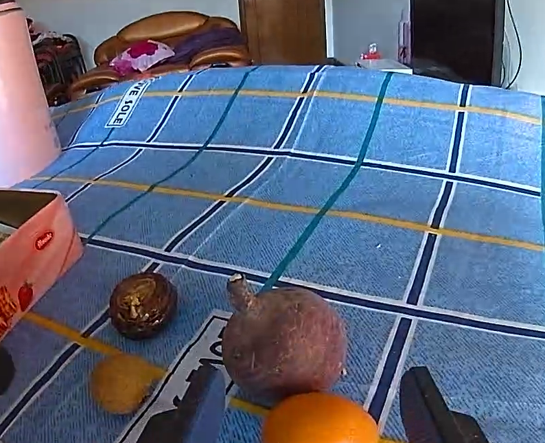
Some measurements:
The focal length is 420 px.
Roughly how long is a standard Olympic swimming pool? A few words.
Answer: About 50 meters
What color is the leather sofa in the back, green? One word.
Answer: Brown
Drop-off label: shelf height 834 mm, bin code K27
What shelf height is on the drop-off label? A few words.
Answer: 834 mm
How far off is the point at (164, 303) from whoever took this picture, in cm? Roughly is fine. Write numbers in words.
Answer: Twenty-one centimetres
Which of these two is further from the camera: the orange @ (320, 438), the spot @ (511, 220)?
Answer: The spot @ (511, 220)
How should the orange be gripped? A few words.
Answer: Gently, around its sides
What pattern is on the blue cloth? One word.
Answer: Plaid
